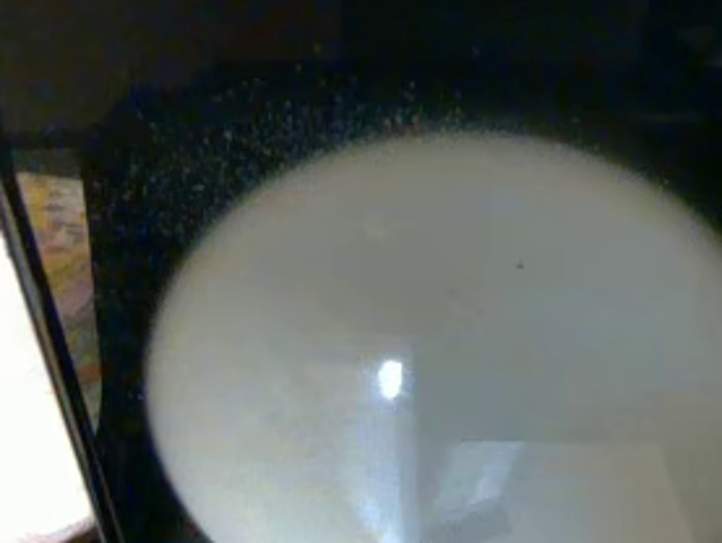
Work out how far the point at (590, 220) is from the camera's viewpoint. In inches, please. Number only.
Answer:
2.6
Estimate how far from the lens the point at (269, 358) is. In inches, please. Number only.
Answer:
2.9
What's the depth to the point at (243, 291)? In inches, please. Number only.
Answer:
2.8
